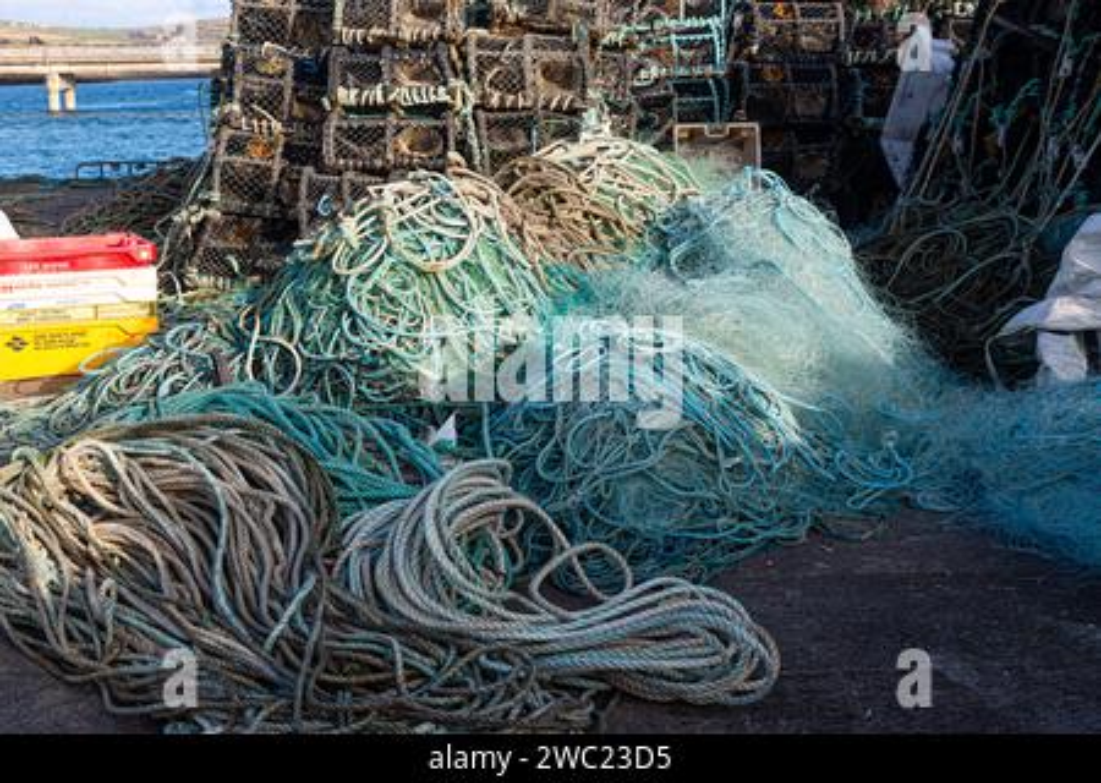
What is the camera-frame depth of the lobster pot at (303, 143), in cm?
716.0
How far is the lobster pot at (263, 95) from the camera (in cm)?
717.8
